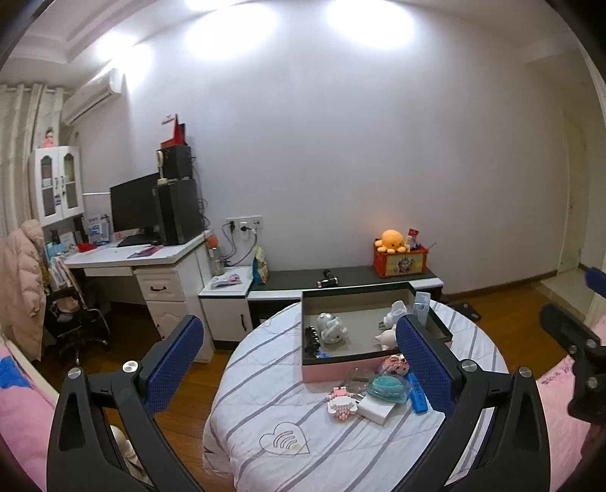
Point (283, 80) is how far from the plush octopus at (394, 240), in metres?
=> about 1.22 m
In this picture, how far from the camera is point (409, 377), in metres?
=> about 0.32 m
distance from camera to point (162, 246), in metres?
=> about 1.22 m
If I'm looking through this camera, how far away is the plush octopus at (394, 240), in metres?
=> about 1.30 m
